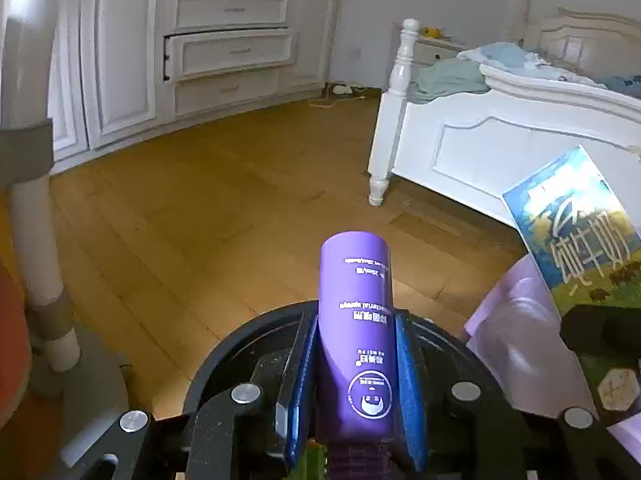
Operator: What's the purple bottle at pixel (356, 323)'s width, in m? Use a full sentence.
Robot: The true width of the purple bottle at pixel (356, 323) is 0.022 m.
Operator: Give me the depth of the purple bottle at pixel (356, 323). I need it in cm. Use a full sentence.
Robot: Along the camera's viewing axis, the purple bottle at pixel (356, 323) is 10.6 cm out.
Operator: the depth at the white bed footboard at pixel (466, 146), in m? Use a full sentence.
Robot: The white bed footboard at pixel (466, 146) has a depth from the camera of 1.179 m.
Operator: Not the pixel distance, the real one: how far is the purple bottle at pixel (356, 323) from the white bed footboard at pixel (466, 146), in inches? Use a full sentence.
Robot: The direct distance between the purple bottle at pixel (356, 323) and the white bed footboard at pixel (466, 146) works out to 46.3 in.
